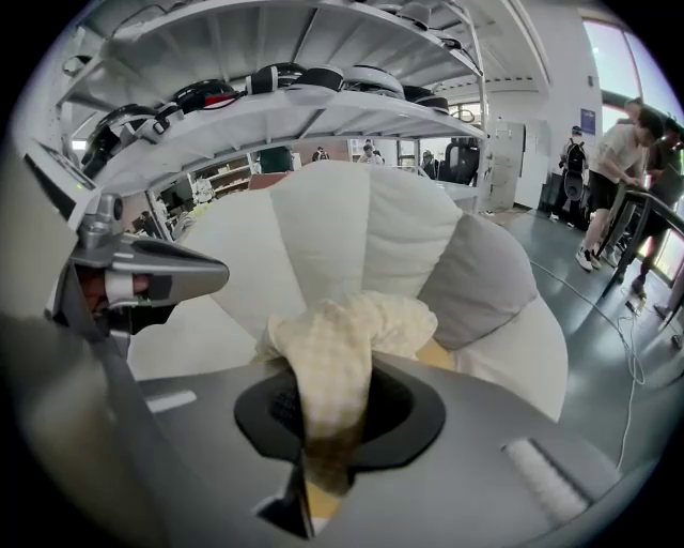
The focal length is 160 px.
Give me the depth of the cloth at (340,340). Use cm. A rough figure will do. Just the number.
9
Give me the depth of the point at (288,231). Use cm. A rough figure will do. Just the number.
32
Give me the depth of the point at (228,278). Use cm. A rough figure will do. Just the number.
14
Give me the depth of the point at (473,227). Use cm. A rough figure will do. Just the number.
31
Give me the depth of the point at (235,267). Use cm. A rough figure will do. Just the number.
28
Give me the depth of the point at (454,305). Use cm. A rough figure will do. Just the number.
28
